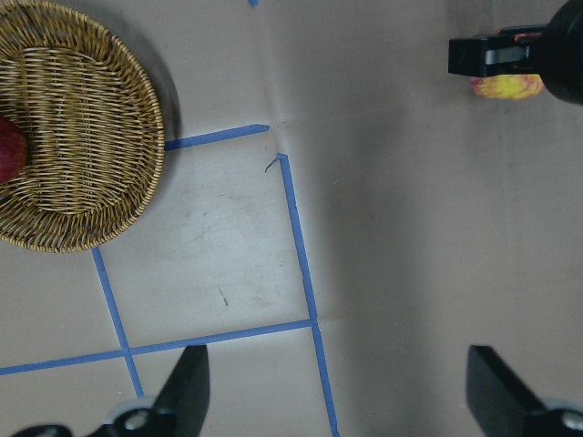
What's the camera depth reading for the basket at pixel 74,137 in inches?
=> about 18.2 inches
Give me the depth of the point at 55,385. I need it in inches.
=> about 21.8 inches
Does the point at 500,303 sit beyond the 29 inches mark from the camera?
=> nope
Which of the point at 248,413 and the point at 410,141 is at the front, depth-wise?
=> the point at 410,141
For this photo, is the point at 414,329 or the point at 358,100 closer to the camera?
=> the point at 358,100
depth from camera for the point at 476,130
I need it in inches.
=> about 18.1 inches
